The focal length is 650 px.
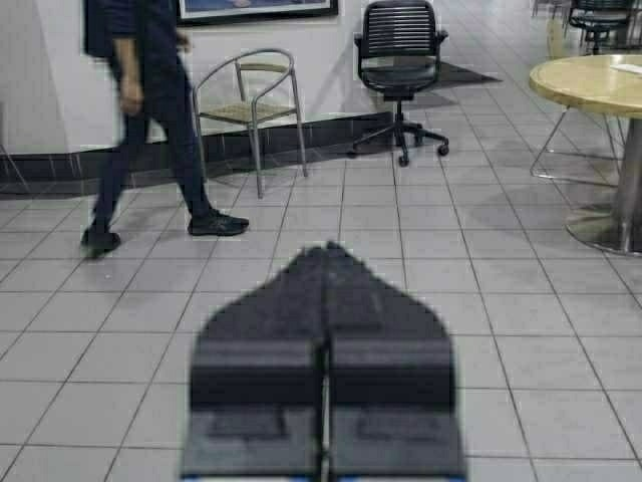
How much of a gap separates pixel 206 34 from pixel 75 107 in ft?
2.464

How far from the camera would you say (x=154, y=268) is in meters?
2.557

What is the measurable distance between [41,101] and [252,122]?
1127mm

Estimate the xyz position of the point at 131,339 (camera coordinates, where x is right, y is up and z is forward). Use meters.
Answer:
(-0.714, -0.378, 2.136)

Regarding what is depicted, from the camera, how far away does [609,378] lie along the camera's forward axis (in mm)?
1896

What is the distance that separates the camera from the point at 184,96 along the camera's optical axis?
2403 millimetres

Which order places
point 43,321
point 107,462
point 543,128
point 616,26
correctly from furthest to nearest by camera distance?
1. point 616,26
2. point 543,128
3. point 43,321
4. point 107,462

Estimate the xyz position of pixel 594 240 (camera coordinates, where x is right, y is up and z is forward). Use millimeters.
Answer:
(980, -63, 2609)

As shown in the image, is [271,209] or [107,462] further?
[271,209]

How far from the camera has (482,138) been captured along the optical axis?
3.839m

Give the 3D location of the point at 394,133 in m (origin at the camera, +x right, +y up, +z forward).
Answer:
(0.247, 0.503, 3.574)

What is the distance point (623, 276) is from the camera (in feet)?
7.850

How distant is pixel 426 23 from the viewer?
3.496 meters

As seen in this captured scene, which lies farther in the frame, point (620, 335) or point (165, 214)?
point (165, 214)

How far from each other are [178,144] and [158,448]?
1215mm

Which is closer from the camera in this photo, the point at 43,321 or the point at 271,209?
the point at 43,321

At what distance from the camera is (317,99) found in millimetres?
3641

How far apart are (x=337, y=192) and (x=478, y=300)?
3.626ft

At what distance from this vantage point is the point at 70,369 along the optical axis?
2010 mm

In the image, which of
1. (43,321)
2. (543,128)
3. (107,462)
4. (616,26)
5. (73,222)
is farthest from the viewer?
(616,26)

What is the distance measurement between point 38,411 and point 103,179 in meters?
1.011

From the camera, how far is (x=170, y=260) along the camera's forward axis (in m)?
2.607

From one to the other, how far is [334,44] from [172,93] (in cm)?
142.1
